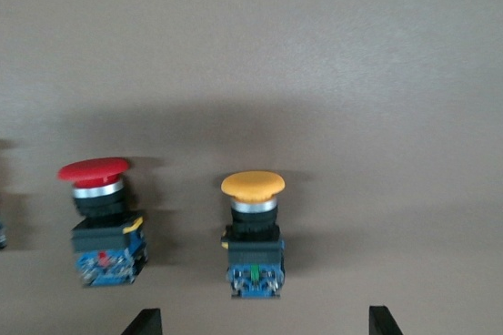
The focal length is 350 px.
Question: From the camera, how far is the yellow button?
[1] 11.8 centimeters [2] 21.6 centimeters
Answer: [2] 21.6 centimeters

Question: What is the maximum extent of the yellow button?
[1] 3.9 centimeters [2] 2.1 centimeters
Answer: [1] 3.9 centimeters

